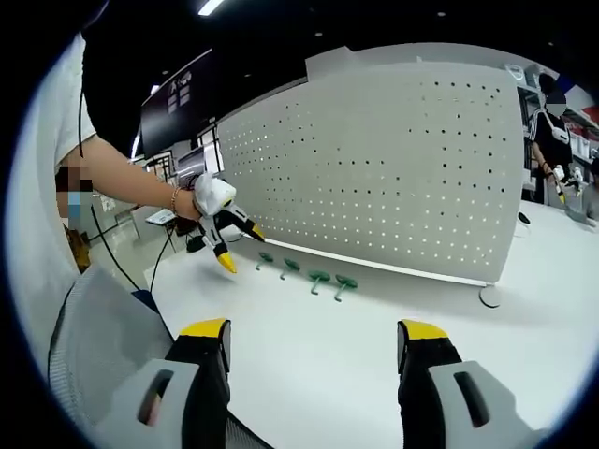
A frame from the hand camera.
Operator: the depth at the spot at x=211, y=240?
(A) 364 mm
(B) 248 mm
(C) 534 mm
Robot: (A) 364 mm
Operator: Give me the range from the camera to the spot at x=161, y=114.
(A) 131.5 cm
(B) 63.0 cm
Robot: (B) 63.0 cm
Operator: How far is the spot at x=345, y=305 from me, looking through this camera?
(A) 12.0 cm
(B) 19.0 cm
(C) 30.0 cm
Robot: (C) 30.0 cm
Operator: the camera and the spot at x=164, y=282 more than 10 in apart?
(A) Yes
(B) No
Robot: (A) Yes
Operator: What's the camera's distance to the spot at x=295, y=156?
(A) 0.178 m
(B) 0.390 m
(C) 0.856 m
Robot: (B) 0.390 m
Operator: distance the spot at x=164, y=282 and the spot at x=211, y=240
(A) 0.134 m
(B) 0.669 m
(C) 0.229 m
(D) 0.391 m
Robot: (C) 0.229 m
